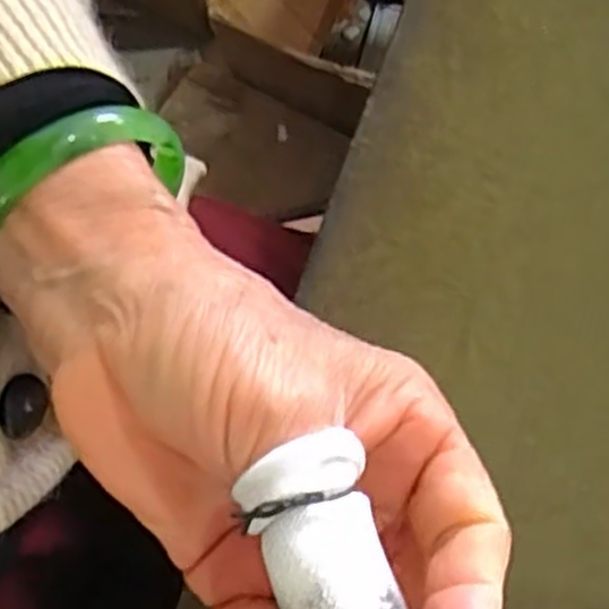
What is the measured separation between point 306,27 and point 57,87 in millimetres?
605

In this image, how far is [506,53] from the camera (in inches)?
11.00

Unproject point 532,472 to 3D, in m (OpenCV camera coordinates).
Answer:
(0.069, 0.050, 0.252)

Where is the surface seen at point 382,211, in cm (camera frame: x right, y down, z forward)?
(2.5, -3.0, 26.9)

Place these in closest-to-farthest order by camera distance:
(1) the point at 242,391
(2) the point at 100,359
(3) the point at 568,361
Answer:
1. (1) the point at 242,391
2. (2) the point at 100,359
3. (3) the point at 568,361

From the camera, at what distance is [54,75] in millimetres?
243

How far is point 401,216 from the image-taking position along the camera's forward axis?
10.56 inches

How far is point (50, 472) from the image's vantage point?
28.5 cm

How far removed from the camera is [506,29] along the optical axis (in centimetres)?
28.1

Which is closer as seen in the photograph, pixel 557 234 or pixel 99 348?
pixel 99 348

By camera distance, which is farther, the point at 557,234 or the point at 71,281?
the point at 557,234

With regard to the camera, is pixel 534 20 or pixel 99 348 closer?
pixel 99 348

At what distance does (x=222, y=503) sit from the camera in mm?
213

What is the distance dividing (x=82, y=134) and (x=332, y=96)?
53.6 cm

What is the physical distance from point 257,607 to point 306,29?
0.684 m

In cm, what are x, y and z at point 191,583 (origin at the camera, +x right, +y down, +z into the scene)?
(-2.8, 7.1, 22.4)

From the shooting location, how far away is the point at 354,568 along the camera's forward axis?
173 mm

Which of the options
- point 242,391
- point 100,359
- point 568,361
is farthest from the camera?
point 568,361

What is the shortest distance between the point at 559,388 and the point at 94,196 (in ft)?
0.486

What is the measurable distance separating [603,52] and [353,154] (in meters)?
0.093

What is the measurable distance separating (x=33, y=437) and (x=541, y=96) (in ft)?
0.666

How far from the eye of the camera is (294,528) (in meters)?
0.175

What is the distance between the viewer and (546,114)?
270 mm
